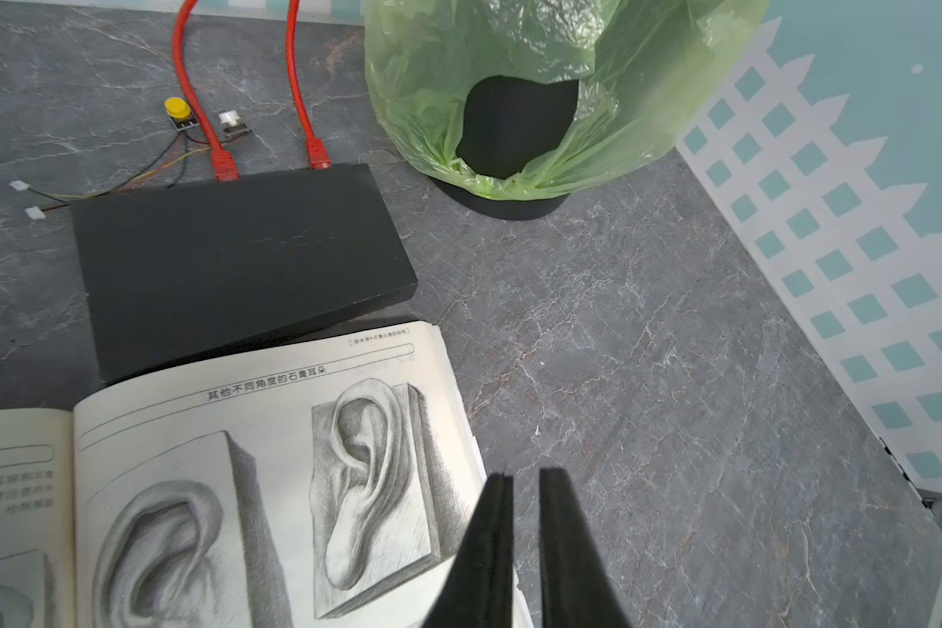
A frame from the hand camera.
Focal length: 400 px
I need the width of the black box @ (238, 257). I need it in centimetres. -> Best guess: 10.2 centimeters.
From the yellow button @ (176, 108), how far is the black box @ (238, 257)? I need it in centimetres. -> Roughly 11.9 centimeters in a straight line.
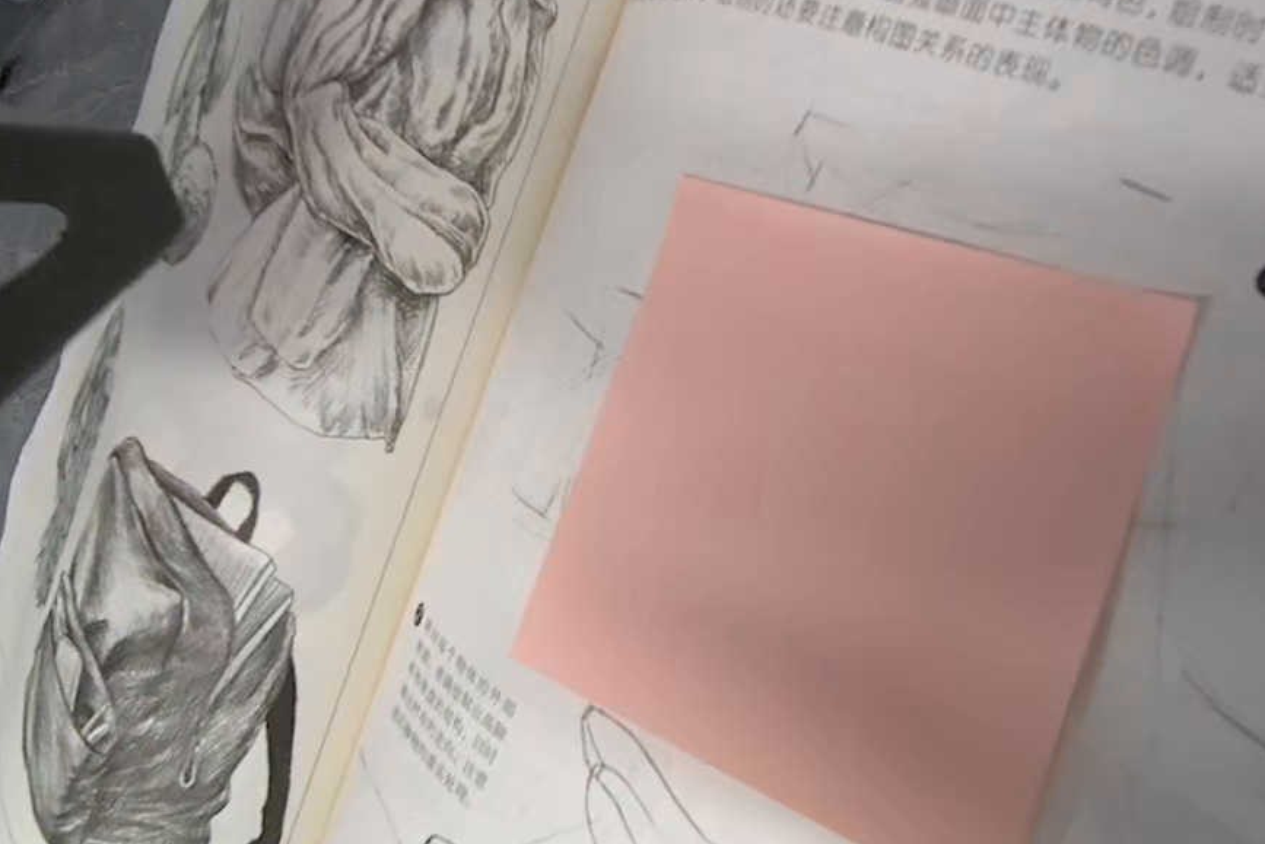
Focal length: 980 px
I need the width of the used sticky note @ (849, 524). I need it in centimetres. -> Best guess: 8.7 centimeters.
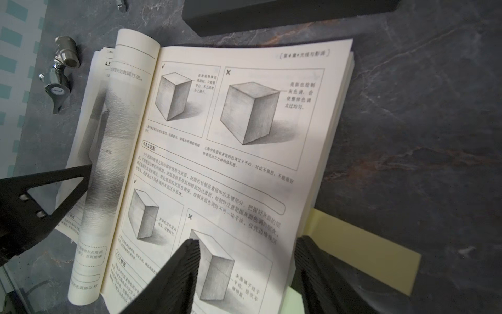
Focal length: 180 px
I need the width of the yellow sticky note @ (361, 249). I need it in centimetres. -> Best guess: 2.2 centimeters.
